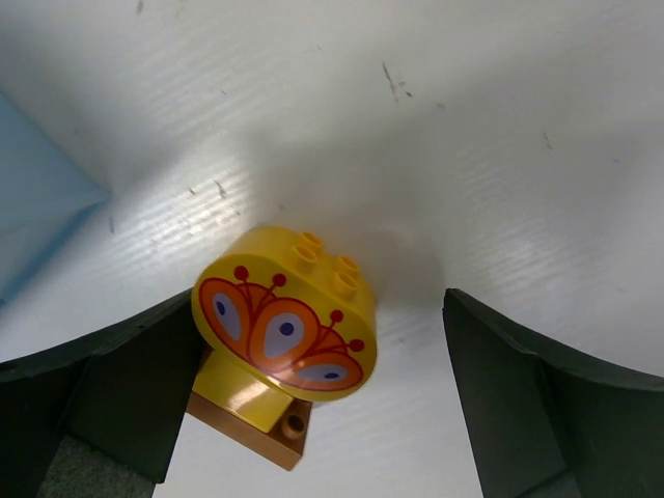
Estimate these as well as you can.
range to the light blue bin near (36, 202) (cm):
12
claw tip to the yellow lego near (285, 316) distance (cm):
4
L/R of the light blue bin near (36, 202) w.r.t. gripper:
left
